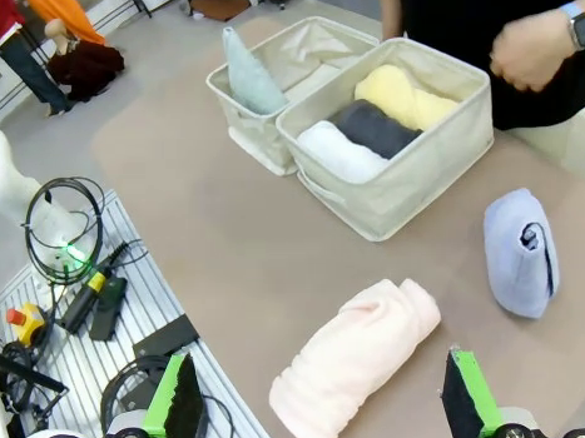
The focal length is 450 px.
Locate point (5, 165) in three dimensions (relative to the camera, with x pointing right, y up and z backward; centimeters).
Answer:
(-61.1, 11.5, -83.0)

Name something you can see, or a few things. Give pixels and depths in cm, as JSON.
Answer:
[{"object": "pink roll", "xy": [353, 359], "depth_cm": 49.6}, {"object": "light blue cone", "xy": [520, 252], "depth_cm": 39.6}, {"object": "yellow roll", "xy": [407, 98], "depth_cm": 69.5}]

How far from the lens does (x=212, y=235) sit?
0.782 m

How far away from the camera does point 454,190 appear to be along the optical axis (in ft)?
2.217

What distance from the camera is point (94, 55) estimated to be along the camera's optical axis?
122.29 inches

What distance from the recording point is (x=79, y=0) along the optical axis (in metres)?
3.616

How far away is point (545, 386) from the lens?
18.47 inches

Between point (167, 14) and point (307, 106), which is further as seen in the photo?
point (167, 14)

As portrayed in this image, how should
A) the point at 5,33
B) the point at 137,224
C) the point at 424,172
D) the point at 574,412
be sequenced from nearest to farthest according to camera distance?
the point at 574,412, the point at 424,172, the point at 137,224, the point at 5,33

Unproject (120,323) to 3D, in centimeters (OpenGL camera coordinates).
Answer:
(-37.5, -22.4, -92.4)

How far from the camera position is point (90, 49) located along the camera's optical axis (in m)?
3.071

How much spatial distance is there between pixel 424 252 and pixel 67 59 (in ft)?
10.769

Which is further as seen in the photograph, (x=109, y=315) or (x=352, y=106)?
(x=109, y=315)

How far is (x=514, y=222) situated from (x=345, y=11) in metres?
2.727

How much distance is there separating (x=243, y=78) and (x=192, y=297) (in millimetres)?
394

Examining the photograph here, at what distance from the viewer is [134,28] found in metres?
3.821

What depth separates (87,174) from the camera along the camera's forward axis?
2640 mm

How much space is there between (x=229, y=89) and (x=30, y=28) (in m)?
3.473
